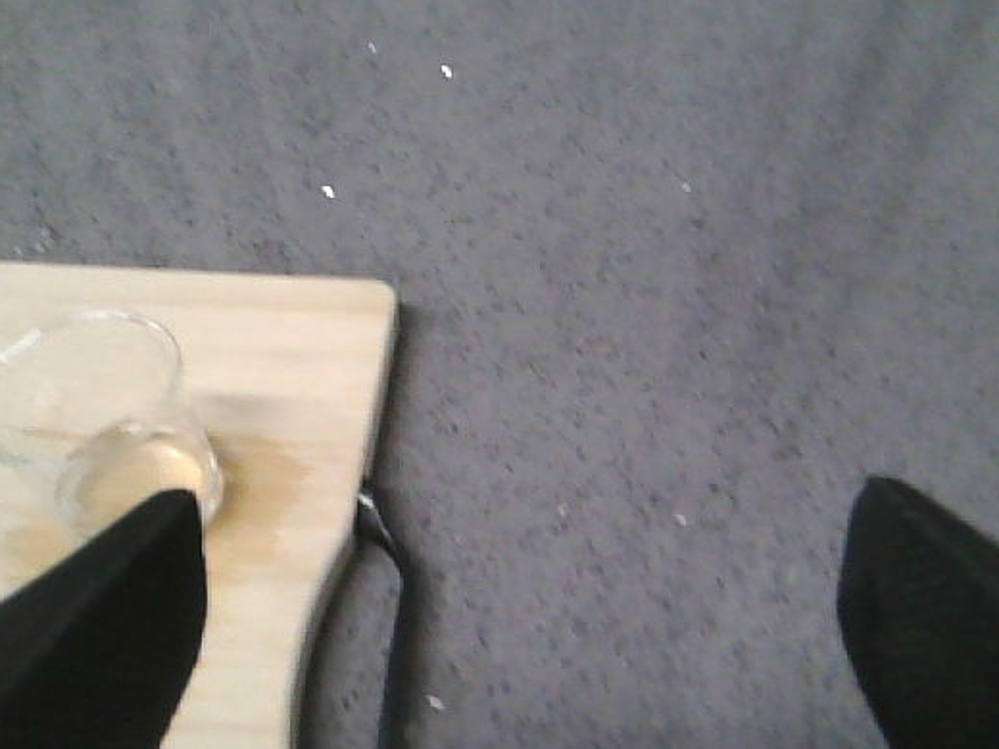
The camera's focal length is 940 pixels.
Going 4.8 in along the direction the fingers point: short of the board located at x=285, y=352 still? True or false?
True.

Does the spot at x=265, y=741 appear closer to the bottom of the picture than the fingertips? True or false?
True.

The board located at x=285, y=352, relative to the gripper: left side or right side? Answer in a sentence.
The lateral correction needed for the board located at x=285, y=352 is to the left.

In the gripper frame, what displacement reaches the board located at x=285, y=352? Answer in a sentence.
In the end effector's frame, the offset from the fingertips to the board located at x=285, y=352 is 3.3 in to the left, 2.3 in down and 7.6 in forward.

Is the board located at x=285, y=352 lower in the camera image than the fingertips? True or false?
False.

